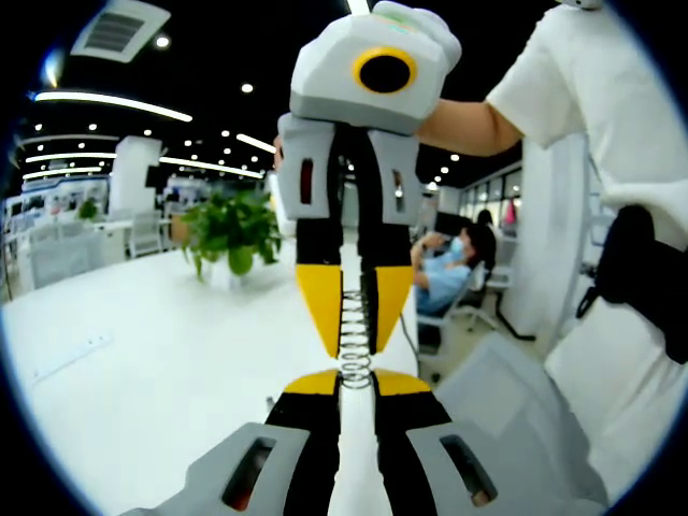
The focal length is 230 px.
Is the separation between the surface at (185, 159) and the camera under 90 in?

No.

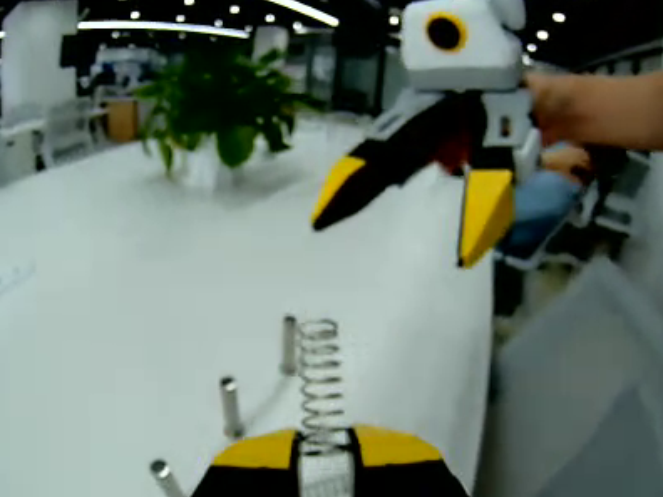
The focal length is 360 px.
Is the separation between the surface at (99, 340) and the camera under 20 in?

Yes.

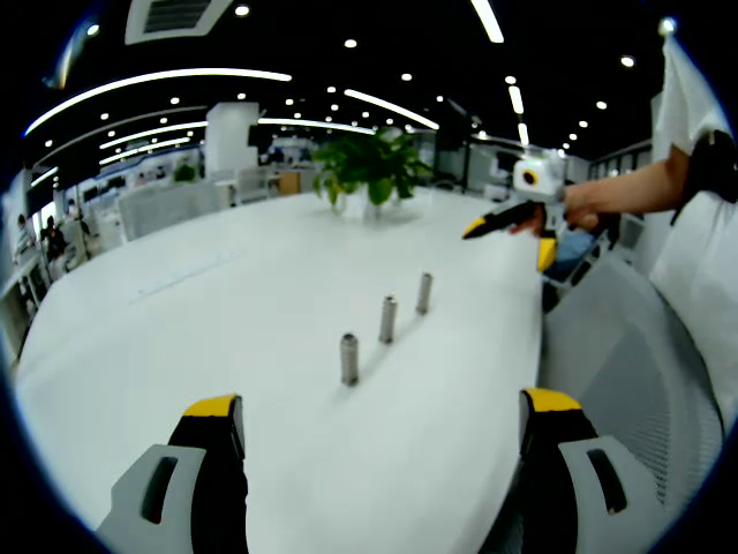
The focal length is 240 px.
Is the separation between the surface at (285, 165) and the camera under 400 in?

Yes.

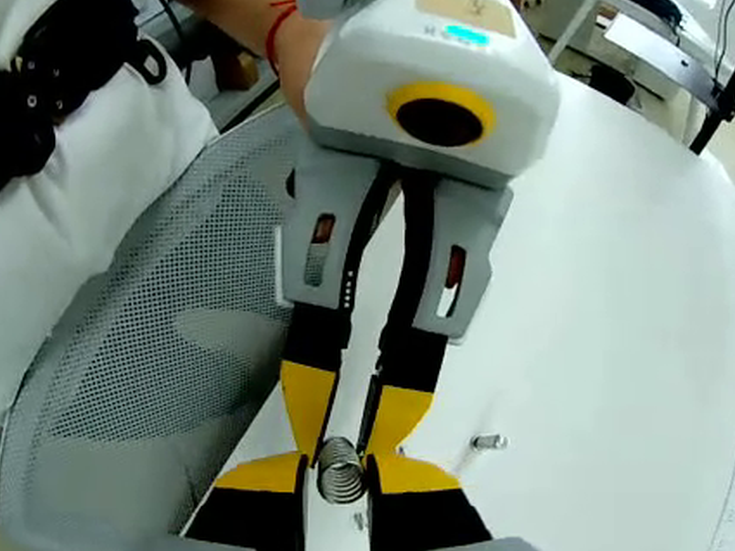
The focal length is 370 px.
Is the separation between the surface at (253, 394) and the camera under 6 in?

No.

